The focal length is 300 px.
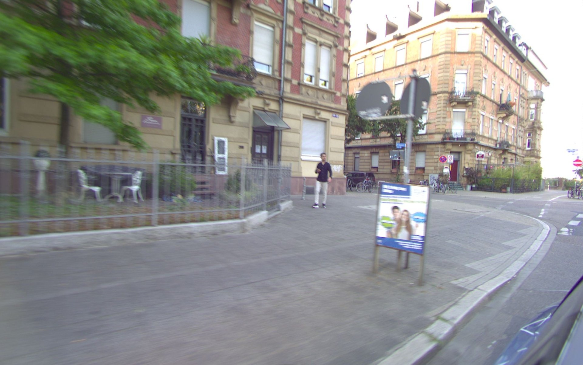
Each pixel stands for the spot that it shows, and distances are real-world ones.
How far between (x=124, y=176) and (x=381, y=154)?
2970cm

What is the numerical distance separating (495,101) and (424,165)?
9840 mm

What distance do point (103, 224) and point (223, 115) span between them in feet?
26.0

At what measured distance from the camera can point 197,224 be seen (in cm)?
536

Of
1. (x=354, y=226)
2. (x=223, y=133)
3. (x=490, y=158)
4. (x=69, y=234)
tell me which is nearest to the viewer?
(x=69, y=234)

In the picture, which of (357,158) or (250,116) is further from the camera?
(357,158)

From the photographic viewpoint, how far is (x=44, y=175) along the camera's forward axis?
4.11 meters

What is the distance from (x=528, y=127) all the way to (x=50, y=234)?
167 ft

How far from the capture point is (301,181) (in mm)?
13987

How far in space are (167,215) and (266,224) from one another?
2.07 metres

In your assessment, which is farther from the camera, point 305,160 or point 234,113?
point 305,160

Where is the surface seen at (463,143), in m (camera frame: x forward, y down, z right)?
(28.48, -3.27, 16.65)

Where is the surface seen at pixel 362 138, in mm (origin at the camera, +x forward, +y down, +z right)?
(36424, -4664, 9013)

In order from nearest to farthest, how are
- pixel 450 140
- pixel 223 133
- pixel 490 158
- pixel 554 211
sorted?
pixel 223 133 → pixel 554 211 → pixel 450 140 → pixel 490 158

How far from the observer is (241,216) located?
5991 mm

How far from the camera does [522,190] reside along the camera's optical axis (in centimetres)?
2754

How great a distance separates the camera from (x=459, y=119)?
2852 cm

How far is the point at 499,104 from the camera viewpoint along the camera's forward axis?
105ft

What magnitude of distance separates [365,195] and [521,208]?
702 centimetres

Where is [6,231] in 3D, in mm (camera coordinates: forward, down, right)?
(4003, 676, -3737)

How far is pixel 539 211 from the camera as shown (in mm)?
13090

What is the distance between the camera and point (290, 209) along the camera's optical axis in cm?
895

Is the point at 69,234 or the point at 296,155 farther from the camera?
the point at 296,155
